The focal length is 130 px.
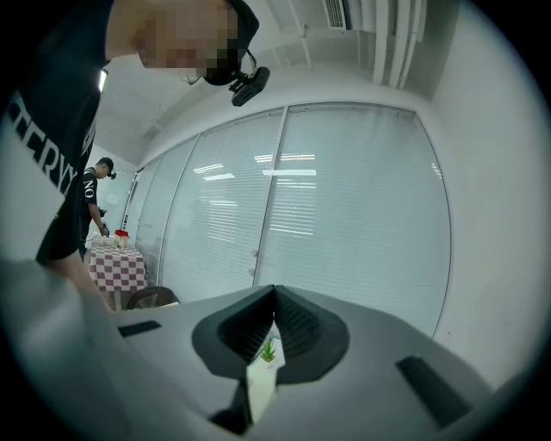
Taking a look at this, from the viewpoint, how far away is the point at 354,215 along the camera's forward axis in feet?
1.91

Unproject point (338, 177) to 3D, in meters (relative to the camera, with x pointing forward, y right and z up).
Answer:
(0.647, 0.339, 0.228)

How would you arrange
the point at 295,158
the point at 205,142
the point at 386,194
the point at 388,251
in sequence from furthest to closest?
1. the point at 205,142
2. the point at 295,158
3. the point at 386,194
4. the point at 388,251

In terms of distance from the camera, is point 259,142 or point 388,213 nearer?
point 388,213

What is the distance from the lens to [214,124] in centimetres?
117.6

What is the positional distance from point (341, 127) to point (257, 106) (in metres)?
0.85

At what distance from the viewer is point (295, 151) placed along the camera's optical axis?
77.8cm

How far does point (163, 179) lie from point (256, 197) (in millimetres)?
1547

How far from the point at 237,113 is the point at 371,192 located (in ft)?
4.68

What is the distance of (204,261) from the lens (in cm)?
82.1

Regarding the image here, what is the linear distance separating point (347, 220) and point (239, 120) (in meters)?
1.28

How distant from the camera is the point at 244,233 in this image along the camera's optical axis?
0.76 metres

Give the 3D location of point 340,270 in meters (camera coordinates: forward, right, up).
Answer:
(0.551, 0.301, -0.235)

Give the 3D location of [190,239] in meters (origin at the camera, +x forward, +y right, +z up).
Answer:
(0.916, -0.677, -0.152)

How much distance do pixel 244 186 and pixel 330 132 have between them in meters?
0.68

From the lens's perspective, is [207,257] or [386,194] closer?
[386,194]

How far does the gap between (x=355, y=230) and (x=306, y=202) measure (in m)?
0.28

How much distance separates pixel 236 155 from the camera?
37.28 inches

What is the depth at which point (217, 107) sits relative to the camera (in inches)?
52.27

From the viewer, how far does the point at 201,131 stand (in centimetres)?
123.6

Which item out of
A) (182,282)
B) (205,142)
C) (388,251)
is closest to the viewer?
(388,251)

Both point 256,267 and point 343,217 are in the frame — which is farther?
point 256,267

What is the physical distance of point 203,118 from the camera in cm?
137.1
